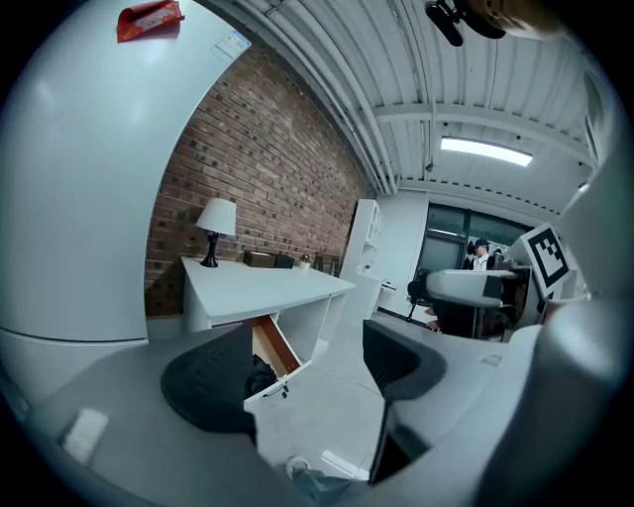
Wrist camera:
Determine whether the point at 388,211 is positioned farther from the camera than the point at 390,182.
Answer: yes
In this image, is the point at 436,219 over 21 feet away from the camera?
Answer: no
closer to camera: the point at 357,301 or the point at 422,190?
Answer: the point at 357,301
Not the pixel distance, the real one: how far is the point at 422,190 from the point at 388,211, in feet?
Answer: about 3.0 feet
Say the depth of the point at 231,273. I need it in feet.
Answer: about 2.4 feet
